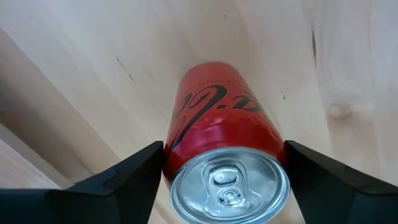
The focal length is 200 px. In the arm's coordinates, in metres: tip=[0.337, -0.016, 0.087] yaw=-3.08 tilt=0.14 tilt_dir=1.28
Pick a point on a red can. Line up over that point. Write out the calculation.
Red can: at (220, 133)
Going straight down, the gripper lands at: (219, 148)
Error right in the picture ~ -0.001 m
Error up in the picture ~ 0.021 m
Picture right, in the arm's axes = (cos(yaw), sin(yaw)) = (cos(-3.08), sin(-3.08)) = (-0.998, -0.062)
Picture up, in the arm's axes = (-sin(yaw), cos(yaw)) = (0.062, -0.998)
Move = error right * picture right + error up * picture up = -0.001 * (-0.998, -0.062) + 0.021 * (0.062, -0.998) = (0.002, -0.021) m
Target = tip + move = (0.337, -0.016) + (0.002, -0.021) = (0.339, -0.037) m
Length of the move = sqrt(0.002**2 + (-0.021)**2) = 0.021 m
Lined up before the move (within 0.02 m)? 0.021 >= 0.02, so no
